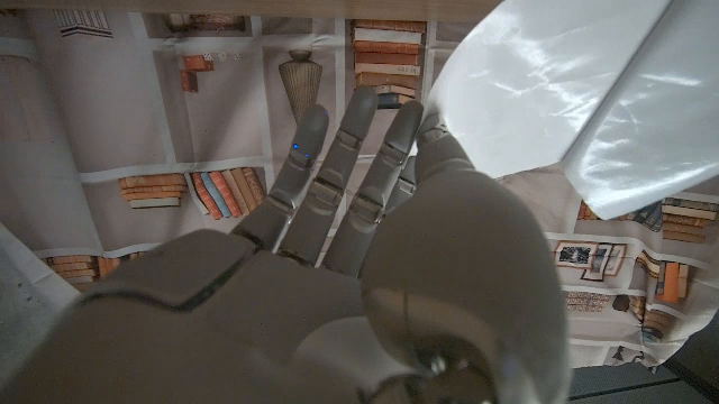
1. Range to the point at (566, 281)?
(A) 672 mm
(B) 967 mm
(A)
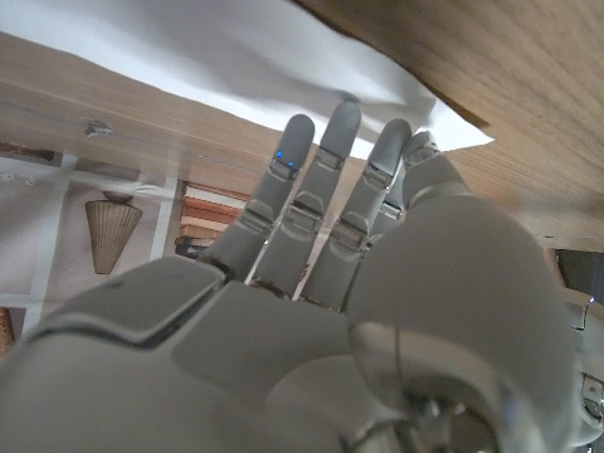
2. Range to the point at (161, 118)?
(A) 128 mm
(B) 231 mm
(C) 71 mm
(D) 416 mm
(B)
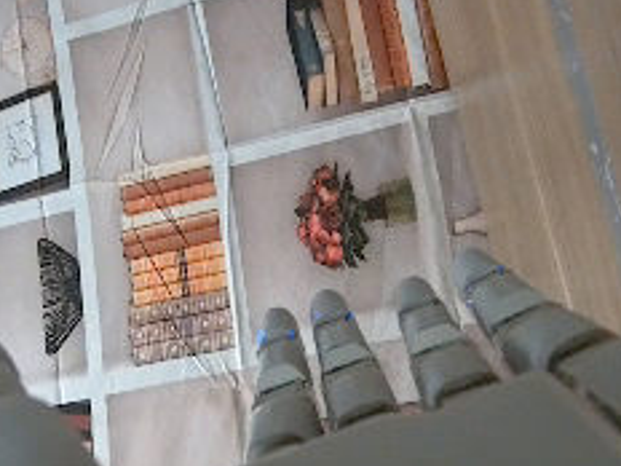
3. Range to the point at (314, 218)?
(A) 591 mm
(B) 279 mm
(A)
